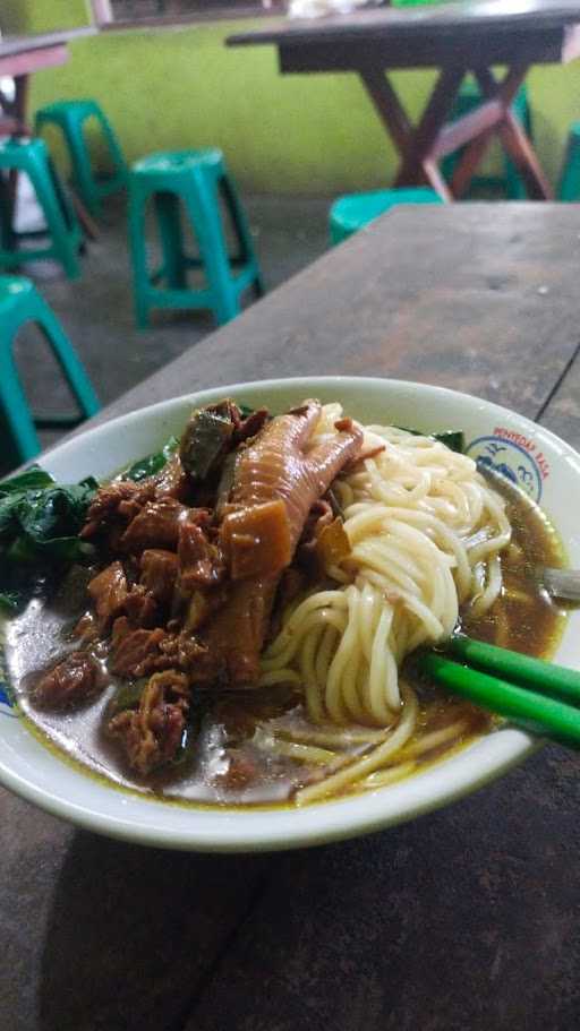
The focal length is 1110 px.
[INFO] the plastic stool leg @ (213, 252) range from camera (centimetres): 297.7
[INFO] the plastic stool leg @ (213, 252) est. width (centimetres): 6.8
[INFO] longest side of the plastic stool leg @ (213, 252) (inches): 15.7
